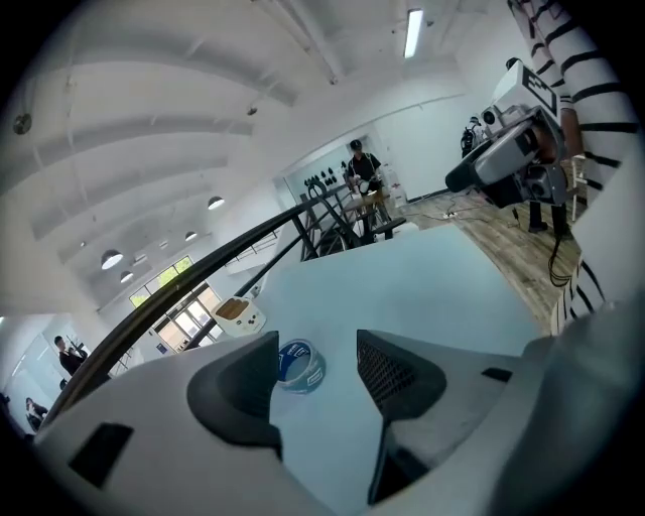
Now find how far point 186,227 is from the tape at pixel 299,366. Answer in m. Round it.
=> 7.2 meters
Roughly how far is point 197,320 from point 289,189 in the actual scene? Answer in m. Round it.
=> 6.5 meters
Compute the depth of the tape at pixel 299,366 in camera coordinates. Answer in m. Round it.
=> 0.3 meters
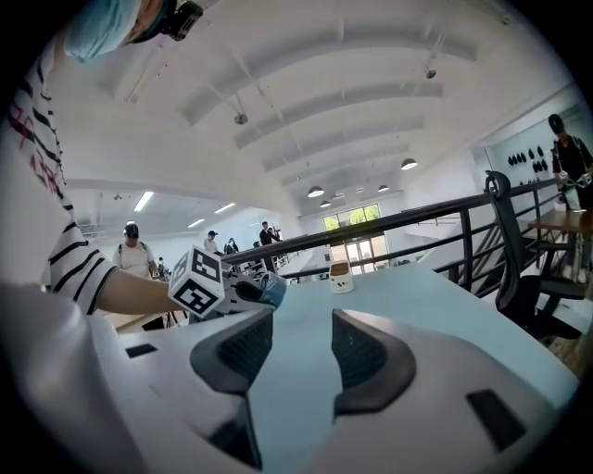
Now find how far point 208,132 is from the tape at pixel 270,289. Answer in m. Round it.
=> 3.7 meters
Roughly how far is point 185,167 from point 336,174 in the actual scene? Answer in m. Round it.
=> 5.5 meters
Compute the depth of the tape at pixel 270,289 in camera coordinates. Answer in m. Round it.
=> 0.3 meters
